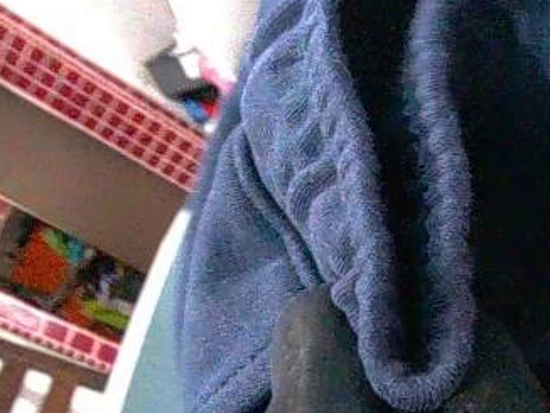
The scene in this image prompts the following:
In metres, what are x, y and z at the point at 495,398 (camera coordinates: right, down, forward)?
(0.020, 0.018, 0.059)

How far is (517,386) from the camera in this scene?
0.197ft

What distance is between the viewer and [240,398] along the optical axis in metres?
0.09

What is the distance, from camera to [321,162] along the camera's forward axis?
3.23 inches

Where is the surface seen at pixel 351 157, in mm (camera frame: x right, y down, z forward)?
(8, -5, 73)

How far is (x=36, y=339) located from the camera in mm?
1238

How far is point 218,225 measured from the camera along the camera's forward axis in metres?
0.12

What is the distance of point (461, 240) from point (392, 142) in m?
0.02

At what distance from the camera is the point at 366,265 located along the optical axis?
67 mm

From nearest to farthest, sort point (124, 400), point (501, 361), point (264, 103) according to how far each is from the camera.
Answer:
point (501, 361) < point (264, 103) < point (124, 400)

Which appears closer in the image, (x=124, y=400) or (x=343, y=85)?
(x=343, y=85)

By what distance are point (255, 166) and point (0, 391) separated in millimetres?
1093

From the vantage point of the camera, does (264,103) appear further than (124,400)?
No

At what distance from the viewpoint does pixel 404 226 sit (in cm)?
7.1

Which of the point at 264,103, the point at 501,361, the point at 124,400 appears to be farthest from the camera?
the point at 124,400

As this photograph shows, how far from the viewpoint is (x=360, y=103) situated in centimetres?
7.8

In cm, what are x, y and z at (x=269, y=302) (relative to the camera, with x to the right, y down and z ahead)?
(-0.1, 1.5, 10.3)

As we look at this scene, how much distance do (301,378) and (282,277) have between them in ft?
0.13

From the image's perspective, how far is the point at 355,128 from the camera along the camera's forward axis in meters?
0.07

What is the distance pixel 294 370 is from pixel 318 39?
44mm

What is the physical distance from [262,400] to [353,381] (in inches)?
0.96

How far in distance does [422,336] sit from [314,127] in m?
0.03
